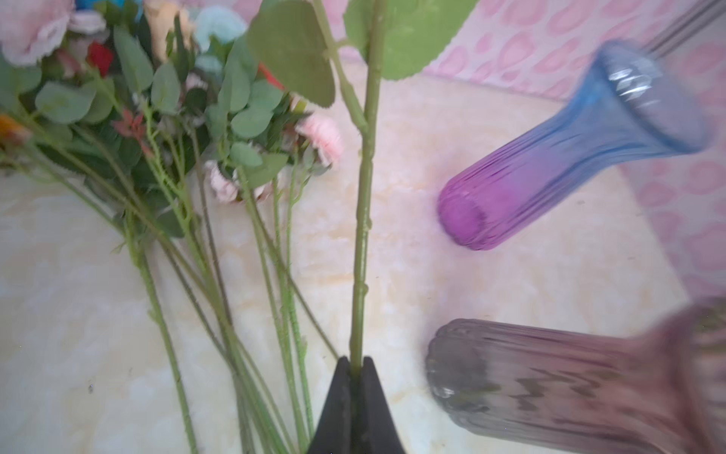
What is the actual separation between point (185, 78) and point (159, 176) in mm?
99

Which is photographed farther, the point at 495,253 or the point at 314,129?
the point at 495,253

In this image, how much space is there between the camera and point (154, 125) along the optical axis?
251mm

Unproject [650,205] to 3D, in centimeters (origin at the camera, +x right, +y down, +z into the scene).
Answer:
(64.8, -4.3, 55.3)

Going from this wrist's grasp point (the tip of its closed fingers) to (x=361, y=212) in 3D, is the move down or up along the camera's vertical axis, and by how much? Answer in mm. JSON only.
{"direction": "up", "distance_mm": 55}

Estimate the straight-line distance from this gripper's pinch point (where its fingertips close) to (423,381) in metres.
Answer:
0.232

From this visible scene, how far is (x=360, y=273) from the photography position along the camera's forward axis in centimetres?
8.4

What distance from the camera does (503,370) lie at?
20.4 centimetres

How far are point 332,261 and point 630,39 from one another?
2.403 ft

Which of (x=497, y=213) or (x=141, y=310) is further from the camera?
(x=497, y=213)

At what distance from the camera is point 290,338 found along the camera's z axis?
26.2 cm

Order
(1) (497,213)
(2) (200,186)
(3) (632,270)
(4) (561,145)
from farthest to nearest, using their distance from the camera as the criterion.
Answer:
1. (3) (632,270)
2. (1) (497,213)
3. (2) (200,186)
4. (4) (561,145)

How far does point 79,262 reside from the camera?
9.30 inches

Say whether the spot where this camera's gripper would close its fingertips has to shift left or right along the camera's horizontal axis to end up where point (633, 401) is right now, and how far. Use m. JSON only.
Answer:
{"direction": "right", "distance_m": 0.140}

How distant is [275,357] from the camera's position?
9.91 inches

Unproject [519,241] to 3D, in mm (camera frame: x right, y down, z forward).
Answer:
(259, 21, 396)

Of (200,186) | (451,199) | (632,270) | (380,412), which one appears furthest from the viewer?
(632,270)

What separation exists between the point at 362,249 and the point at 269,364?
0.723 ft

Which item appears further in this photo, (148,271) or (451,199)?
(451,199)

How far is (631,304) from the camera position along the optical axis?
1.358ft

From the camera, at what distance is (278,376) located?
0.247 meters

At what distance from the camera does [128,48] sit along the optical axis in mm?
239

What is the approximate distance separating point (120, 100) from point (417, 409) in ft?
1.379

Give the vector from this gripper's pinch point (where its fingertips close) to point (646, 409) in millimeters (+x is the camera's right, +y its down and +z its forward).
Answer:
(138, 29, 25)

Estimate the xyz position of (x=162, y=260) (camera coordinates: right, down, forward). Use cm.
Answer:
(-19.2, 3.1, 25.5)

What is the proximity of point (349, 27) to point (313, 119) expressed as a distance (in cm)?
23.4

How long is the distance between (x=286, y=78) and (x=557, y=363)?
224 millimetres
